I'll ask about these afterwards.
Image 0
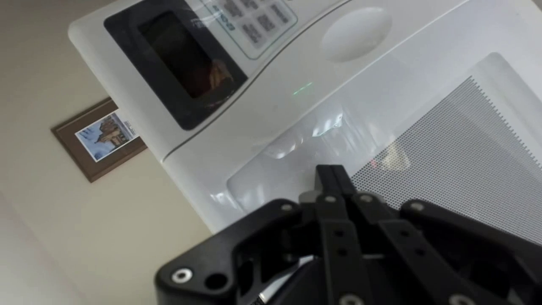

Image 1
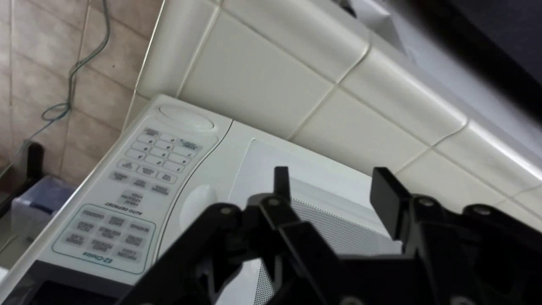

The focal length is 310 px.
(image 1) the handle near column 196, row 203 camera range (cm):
29.6
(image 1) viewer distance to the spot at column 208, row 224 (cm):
10.9
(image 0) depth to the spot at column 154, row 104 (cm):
17.6
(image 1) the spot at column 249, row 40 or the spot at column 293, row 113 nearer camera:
spot at column 249, row 40
